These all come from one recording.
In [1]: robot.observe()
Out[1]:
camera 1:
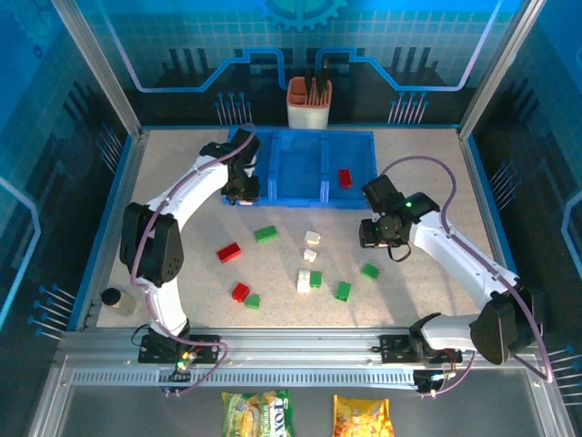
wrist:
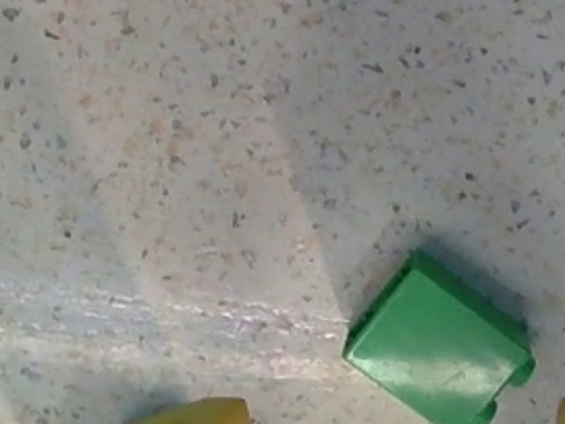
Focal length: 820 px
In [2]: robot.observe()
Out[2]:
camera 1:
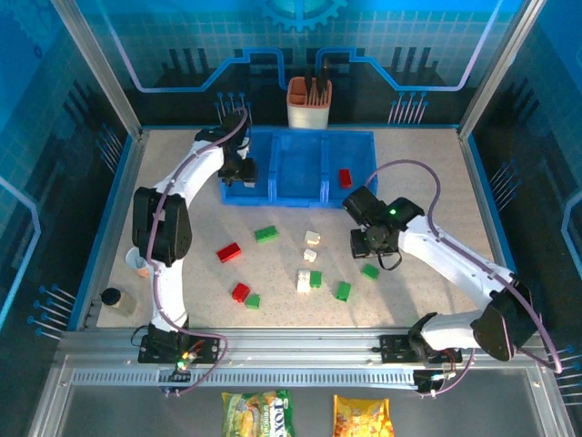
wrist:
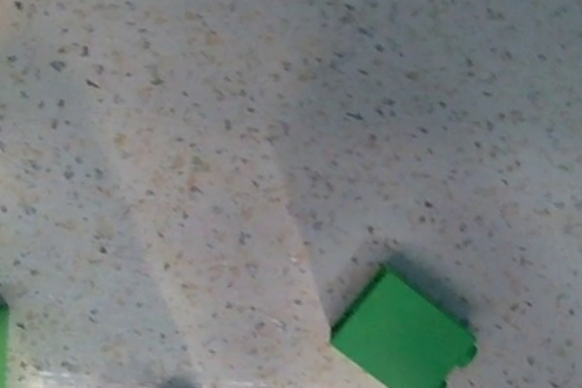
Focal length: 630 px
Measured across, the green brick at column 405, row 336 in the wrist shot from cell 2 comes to 0.041 metres.
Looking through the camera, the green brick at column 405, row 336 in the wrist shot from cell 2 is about 0.205 metres away.
